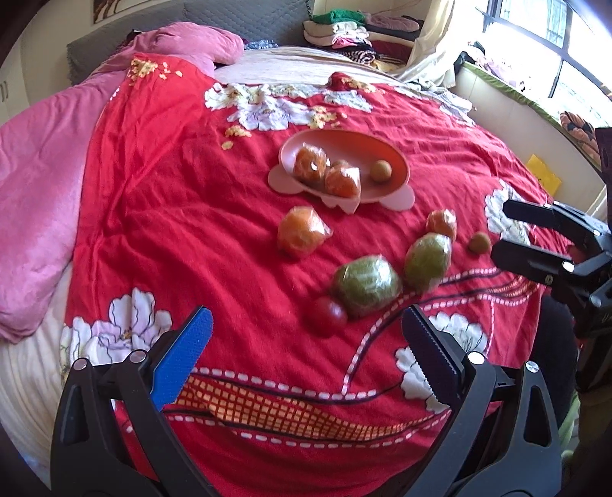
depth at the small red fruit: 6.4 inches
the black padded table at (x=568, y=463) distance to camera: No black padded table in view
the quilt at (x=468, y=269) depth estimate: 8.0 inches
